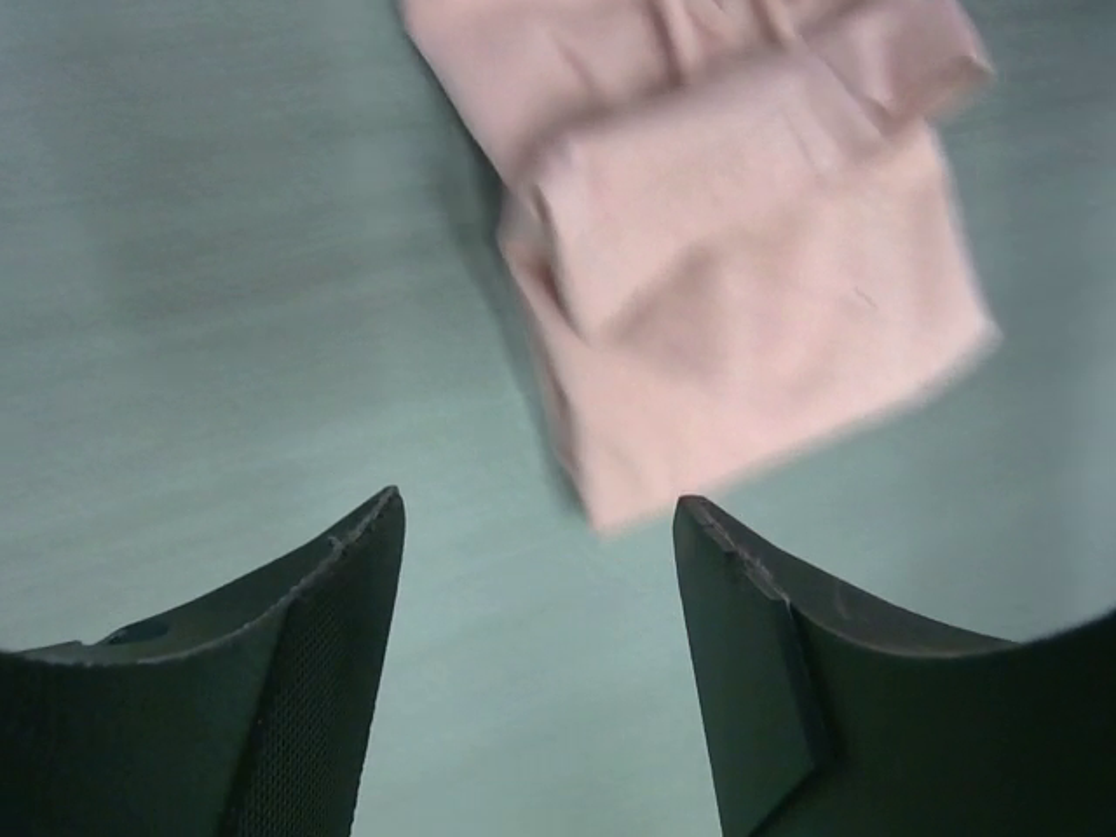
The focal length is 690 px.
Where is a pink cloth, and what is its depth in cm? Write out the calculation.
Location: (734, 243)
Edge pixels: (510, 264), (942, 111)
Size in pixels = sqrt((942 - 510)**2 + (264 - 111)**2) = 458 px
True size ~ 16.5 cm
Distance = focal length * true size / size in pixels = 690 * 16.5 / 458 = 24.9 cm
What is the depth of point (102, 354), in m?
0.214
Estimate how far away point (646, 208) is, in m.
0.213
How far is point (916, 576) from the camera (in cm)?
35.7
